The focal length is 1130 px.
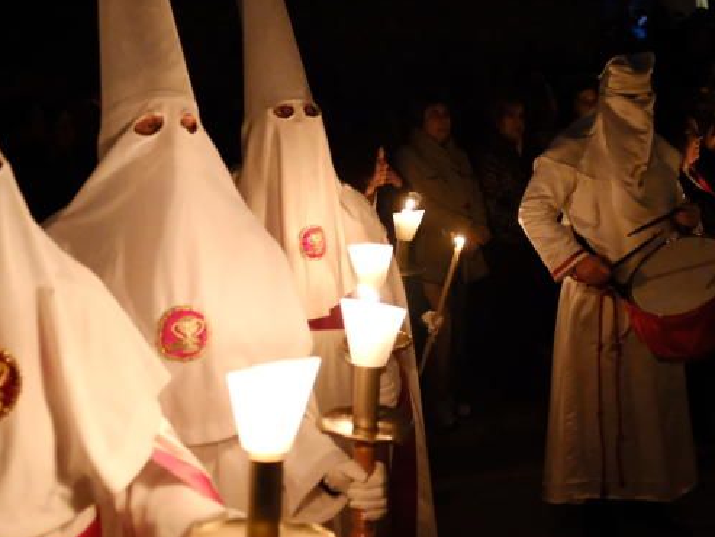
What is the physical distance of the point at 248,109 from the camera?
455cm

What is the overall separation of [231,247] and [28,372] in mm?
1048

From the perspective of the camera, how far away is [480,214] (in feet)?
26.0

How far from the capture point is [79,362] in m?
2.39

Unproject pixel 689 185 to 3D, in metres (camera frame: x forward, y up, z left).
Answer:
(7.07, 0.52, -2.07)

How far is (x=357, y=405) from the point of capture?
2431 mm

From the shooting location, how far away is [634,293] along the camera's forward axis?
5.34m

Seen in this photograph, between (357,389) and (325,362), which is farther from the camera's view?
(325,362)

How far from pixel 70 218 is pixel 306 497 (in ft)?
3.70

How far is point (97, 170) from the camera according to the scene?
337 cm

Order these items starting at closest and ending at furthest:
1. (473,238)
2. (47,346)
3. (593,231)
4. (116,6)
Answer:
(47,346)
(116,6)
(593,231)
(473,238)

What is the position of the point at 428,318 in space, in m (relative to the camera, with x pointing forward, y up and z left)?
(4.27, -0.19, -0.27)

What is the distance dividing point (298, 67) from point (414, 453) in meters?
1.61

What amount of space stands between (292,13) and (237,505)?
8.29 m

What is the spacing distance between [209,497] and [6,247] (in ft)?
2.31

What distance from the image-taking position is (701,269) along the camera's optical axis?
5.18m

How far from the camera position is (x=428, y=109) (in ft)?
25.7

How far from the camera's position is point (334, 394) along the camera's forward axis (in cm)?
428

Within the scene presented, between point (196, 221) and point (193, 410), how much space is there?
537 millimetres

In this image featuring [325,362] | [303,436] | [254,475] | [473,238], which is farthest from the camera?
[473,238]

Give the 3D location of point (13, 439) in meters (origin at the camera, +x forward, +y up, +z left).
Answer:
(2.26, -0.34, 0.69)

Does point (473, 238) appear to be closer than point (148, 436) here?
No

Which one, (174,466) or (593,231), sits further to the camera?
(593,231)
